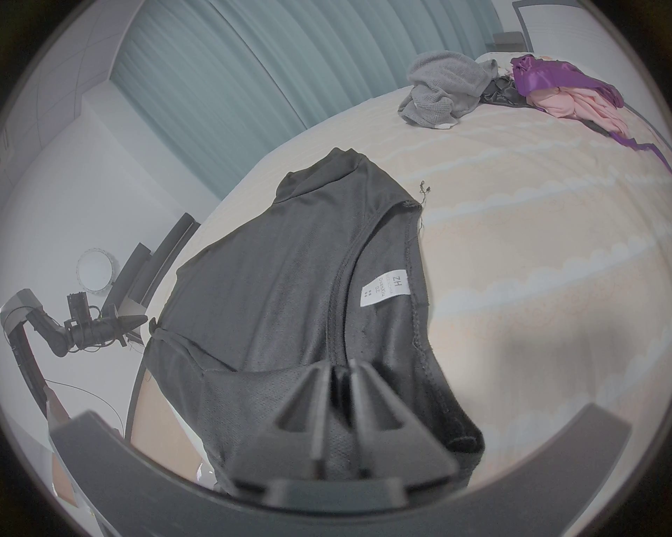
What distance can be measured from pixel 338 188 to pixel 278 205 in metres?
0.125

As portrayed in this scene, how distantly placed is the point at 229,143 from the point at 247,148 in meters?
0.247

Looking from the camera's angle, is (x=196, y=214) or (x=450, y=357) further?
(x=196, y=214)

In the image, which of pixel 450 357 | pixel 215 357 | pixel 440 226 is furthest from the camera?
pixel 215 357

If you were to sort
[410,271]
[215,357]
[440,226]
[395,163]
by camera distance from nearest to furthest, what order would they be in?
[410,271] < [440,226] < [215,357] < [395,163]

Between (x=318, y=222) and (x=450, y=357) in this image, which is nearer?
(x=450, y=357)

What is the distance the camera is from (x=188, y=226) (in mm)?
1823

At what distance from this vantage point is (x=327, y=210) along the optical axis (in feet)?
0.700

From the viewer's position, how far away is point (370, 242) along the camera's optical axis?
0.147 meters

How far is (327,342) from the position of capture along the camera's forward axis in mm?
115

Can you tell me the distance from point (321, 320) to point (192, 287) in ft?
1.185

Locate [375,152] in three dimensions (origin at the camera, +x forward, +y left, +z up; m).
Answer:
(0.261, -0.065, 0.189)

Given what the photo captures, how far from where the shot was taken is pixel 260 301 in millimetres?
178

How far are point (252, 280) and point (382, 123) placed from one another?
0.438 metres

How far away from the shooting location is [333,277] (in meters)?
0.145

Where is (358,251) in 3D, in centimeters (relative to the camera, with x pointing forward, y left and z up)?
(14.6, -1.8, 1.4)

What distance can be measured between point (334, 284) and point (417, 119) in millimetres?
315

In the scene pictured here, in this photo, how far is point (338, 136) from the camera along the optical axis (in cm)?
45.7

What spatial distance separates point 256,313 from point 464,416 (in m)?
0.181

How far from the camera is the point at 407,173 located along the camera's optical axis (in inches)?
7.42

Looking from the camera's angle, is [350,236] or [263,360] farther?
[350,236]

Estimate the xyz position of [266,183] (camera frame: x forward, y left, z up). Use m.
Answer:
(0.507, 0.211, 0.264)

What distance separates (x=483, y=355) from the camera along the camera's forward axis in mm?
73
